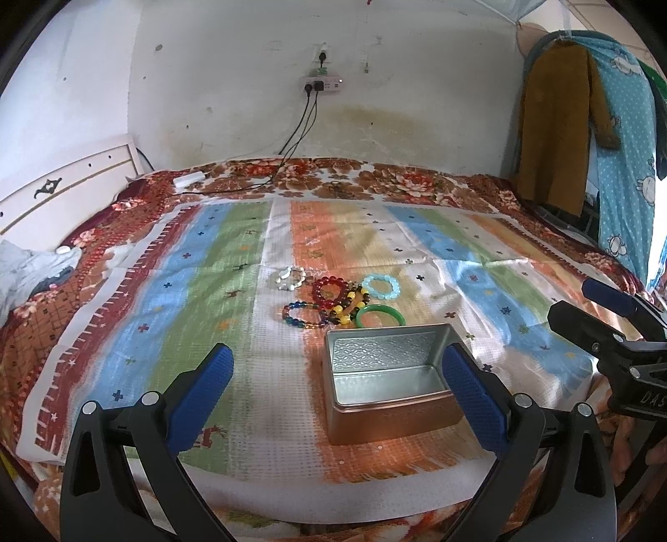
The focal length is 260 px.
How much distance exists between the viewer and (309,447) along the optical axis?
194mm

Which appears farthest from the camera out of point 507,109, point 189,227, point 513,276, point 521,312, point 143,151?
point 507,109

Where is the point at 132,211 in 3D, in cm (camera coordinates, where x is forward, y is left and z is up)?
(64.4, 69.9, 21.9)

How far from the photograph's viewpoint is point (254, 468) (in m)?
0.16

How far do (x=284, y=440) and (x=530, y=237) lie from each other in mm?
1073

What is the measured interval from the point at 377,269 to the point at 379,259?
0.122ft

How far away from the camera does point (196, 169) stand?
3.177ft

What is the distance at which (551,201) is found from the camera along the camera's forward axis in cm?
84.5

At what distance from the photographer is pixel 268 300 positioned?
0.38 meters

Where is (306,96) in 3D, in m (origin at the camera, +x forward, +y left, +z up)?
(0.925, 0.141, 0.792)

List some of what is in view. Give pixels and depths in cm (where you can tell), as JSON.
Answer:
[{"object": "red bead bracelet", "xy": [331, 290]}, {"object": "light blue bead bracelet", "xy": [380, 287]}, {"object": "white adapter", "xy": [190, 179], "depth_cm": 89.4}, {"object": "striped cloth", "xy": [208, 292], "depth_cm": 37.8}, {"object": "green bangle", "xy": [380, 315]}, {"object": "floral bedspread", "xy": [375, 179], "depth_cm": 104.1}]

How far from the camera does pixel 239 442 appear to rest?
18.4 cm

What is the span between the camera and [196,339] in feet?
0.94

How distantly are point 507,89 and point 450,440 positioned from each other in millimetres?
1687

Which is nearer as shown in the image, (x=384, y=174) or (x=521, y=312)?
(x=521, y=312)

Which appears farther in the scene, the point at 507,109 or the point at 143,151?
the point at 507,109

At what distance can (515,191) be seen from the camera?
1.06 metres

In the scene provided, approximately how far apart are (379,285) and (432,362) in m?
0.19
